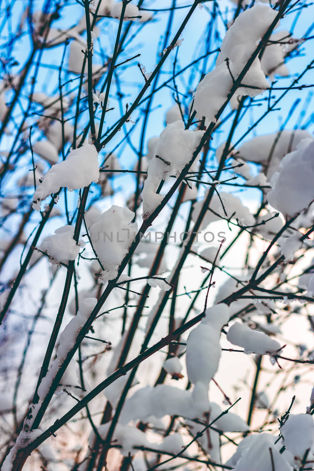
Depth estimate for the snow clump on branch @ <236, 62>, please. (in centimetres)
approx. 44.5 cm
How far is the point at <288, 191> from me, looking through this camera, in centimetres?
approx. 45.4 cm
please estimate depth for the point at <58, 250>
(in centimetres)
approx. 46.8 cm
